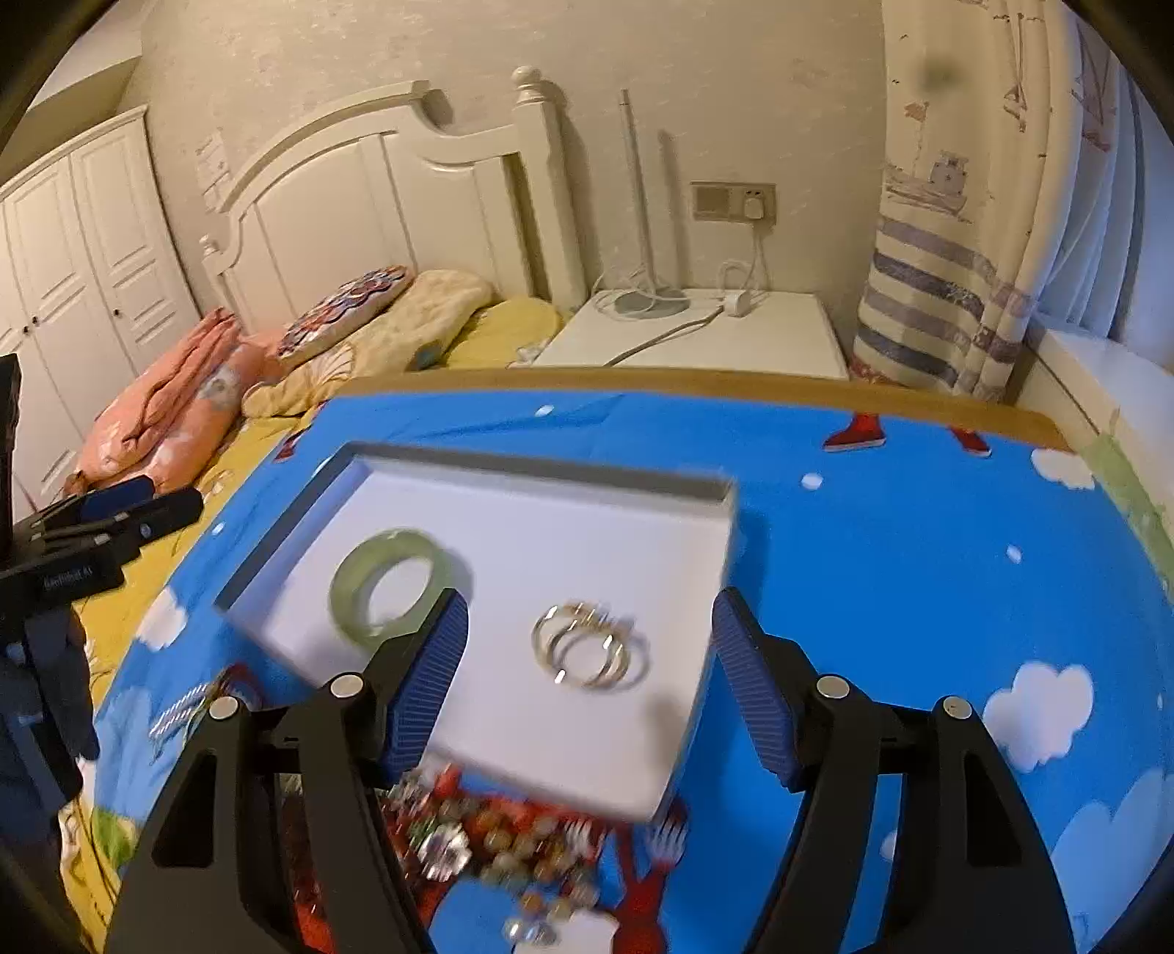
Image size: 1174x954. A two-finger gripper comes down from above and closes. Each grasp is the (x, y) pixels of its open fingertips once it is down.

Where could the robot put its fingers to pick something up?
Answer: [[652, 738], [718, 761]]

